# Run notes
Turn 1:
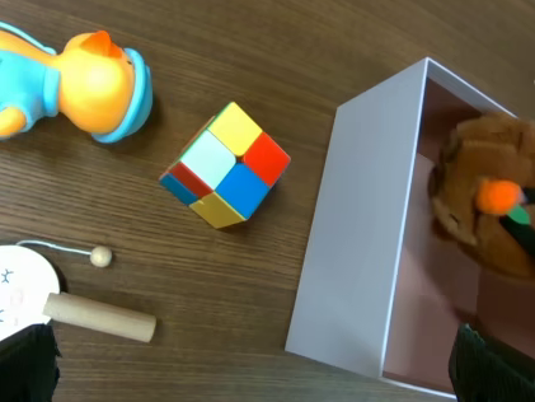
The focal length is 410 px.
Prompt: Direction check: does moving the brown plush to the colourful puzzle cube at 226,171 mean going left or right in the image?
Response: left

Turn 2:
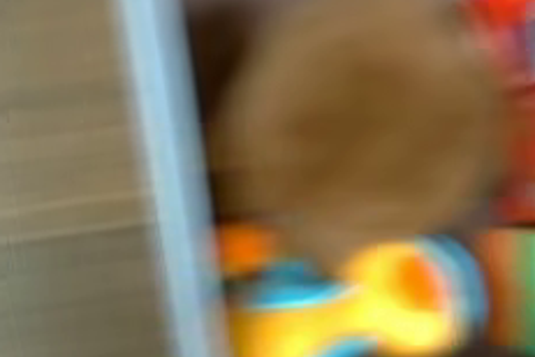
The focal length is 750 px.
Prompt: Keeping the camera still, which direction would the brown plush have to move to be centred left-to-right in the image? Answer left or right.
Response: left

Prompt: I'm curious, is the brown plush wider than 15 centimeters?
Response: nope

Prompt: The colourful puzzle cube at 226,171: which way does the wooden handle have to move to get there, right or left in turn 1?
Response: right

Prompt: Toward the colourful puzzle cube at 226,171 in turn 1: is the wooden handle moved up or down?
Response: up

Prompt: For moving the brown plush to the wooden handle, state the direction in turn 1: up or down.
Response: down

